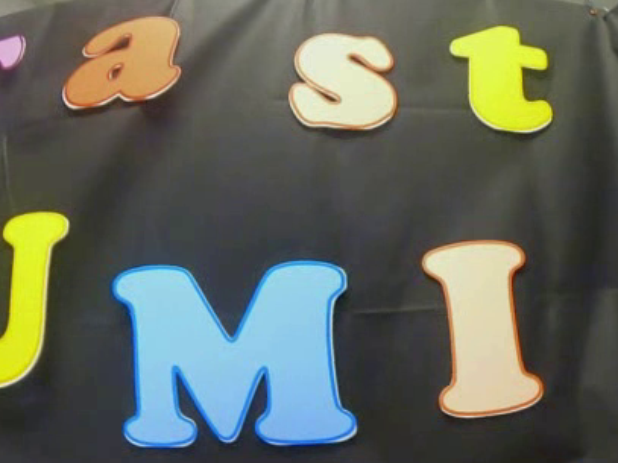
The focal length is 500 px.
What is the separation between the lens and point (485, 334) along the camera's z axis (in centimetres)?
70.6

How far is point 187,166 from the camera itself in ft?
2.536

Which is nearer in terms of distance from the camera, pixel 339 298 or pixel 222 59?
pixel 339 298

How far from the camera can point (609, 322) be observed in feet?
2.277

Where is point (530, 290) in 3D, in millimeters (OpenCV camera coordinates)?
(360, 106, 734)

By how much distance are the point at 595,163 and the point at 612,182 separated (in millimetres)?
53

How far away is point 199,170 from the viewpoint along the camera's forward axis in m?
0.771

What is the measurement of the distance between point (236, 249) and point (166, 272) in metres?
0.114

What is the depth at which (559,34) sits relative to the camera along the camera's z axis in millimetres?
889

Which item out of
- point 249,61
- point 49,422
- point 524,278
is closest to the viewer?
point 49,422

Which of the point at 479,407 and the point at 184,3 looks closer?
the point at 479,407

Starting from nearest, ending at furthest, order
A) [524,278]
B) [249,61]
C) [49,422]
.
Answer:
[49,422] < [524,278] < [249,61]

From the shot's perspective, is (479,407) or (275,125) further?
(275,125)

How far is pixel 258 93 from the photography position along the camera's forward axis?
824 millimetres

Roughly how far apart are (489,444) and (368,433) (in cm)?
19.3

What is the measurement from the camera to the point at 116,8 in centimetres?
86.7

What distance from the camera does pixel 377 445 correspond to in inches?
25.59

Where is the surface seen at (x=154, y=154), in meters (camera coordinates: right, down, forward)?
(-0.260, -0.147, 0.776)

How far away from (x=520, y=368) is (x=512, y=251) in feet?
0.719

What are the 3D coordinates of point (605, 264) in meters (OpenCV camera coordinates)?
(0.506, 0.056, 0.731)

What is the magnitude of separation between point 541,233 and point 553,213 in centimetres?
4.9

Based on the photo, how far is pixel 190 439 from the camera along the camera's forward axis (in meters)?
0.648

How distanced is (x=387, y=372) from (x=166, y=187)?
47.3cm
